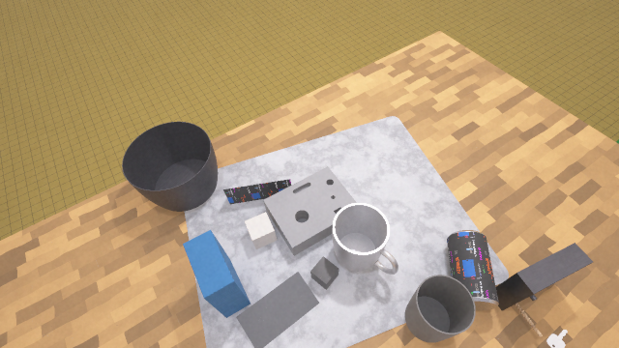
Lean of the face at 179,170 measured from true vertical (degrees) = 90 deg
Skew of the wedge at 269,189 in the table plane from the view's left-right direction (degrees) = 9 deg
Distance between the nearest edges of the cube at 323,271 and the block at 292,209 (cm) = 4.1 cm
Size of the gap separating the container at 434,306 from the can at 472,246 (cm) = 0.7 cm
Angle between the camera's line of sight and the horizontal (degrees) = 55 deg
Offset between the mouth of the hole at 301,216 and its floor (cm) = 3.6 cm
